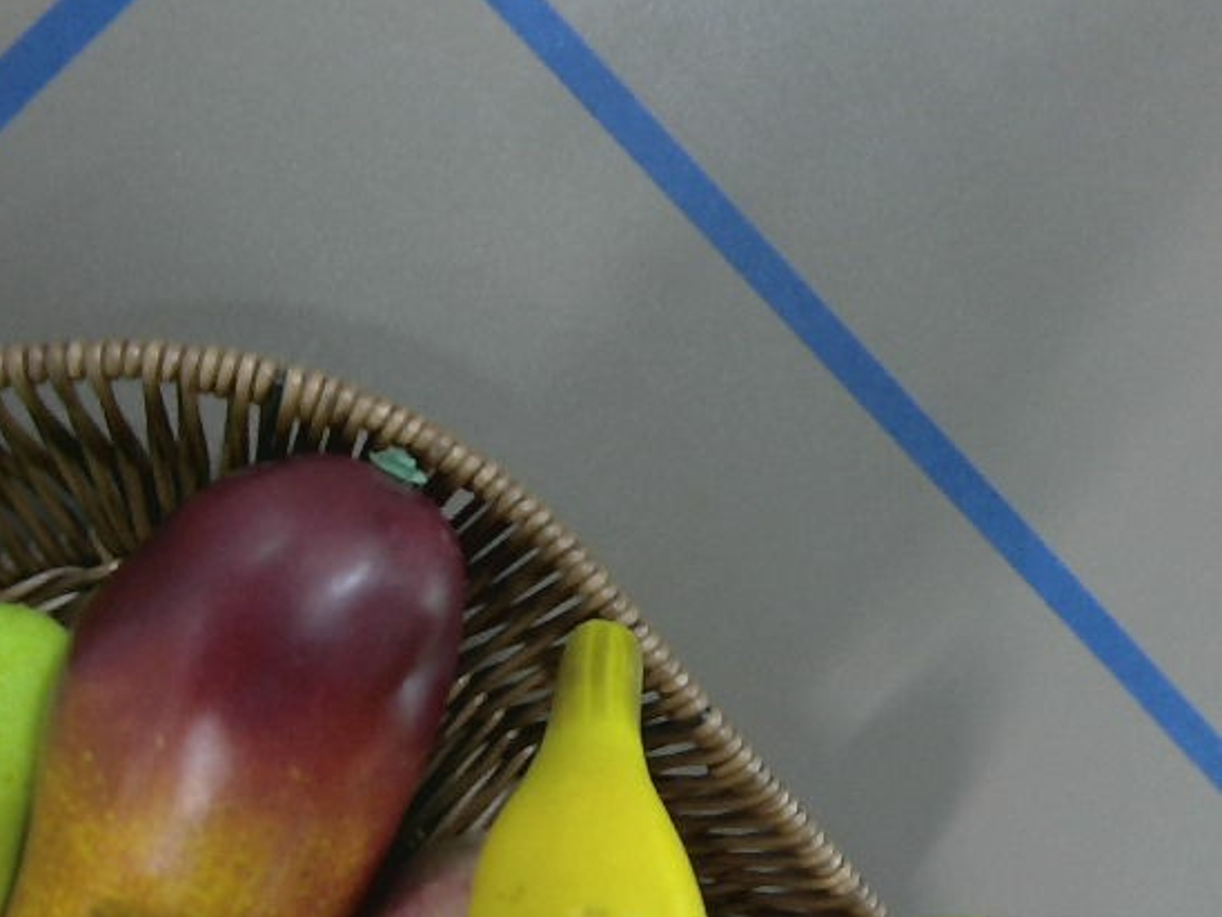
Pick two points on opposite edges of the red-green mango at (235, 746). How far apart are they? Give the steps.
True size ≈ 6.2 cm
Endpoints: (50, 706), (417, 786)
Size in the image = √((417 - 50)² + (786 - 706)²) = 376 px
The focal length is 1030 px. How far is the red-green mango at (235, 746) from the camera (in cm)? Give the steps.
Distance from the camera = focal length × true size / size in the image = 1030 × 6.2 / 376 = 17.0 cm
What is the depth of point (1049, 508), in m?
0.257
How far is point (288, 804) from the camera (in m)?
0.162
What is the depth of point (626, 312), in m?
0.235
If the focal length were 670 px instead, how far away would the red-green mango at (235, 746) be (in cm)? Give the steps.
Distance from the camera = focal length × true size / size in the image = 670 × 6.2 / 376 = 11.0 cm
